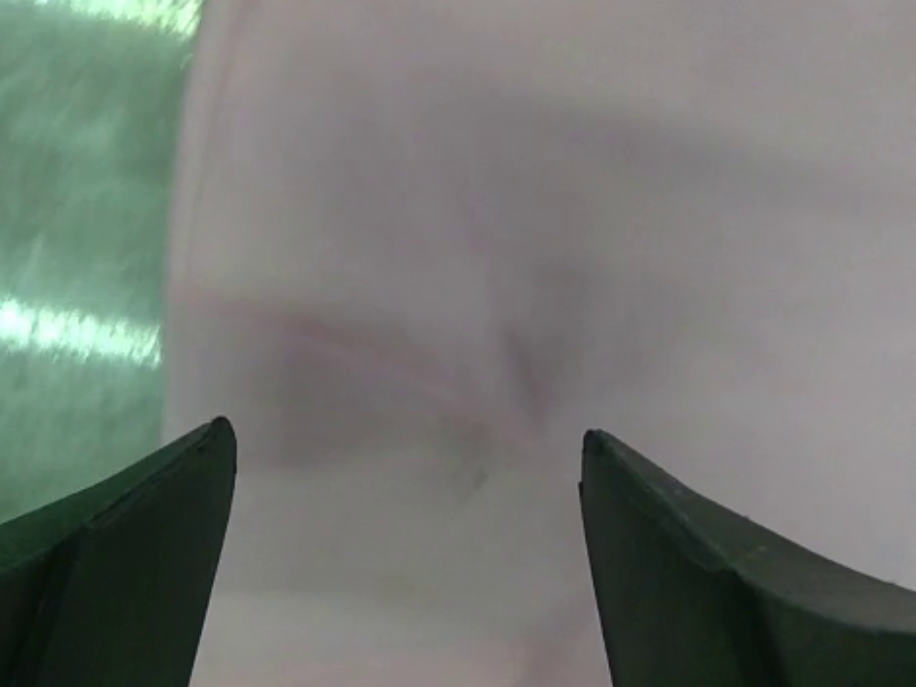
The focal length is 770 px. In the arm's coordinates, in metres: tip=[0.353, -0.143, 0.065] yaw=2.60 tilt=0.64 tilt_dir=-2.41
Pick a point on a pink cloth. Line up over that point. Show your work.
Pink cloth: at (676, 163)
Going straight down, the gripper lands at: (371, 368)
Gap right in the picture: about 0.078 m
Gap up in the picture: about 0.052 m
Picture right, in the arm's axes = (cos(yaw), sin(yaw)) = (cos(2.60), sin(2.60)) = (-0.857, 0.516)
Picture up, in the arm's axes = (-sin(yaw), cos(yaw)) = (-0.516, -0.857)
Move = gap right * picture right + gap up * picture up = 0.078 * (-0.857, 0.516) + 0.052 * (-0.516, -0.857) = (-0.094, -0.004) m
Goal = tip + move = (0.353, -0.143) + (-0.094, -0.004) = (0.259, -0.147) m
Length of the move = sqrt((-0.094)^2 + (-0.004)^2) = 0.094 m
Already lined up (within 0.02 m)? 0.094 >= 0.02, so no
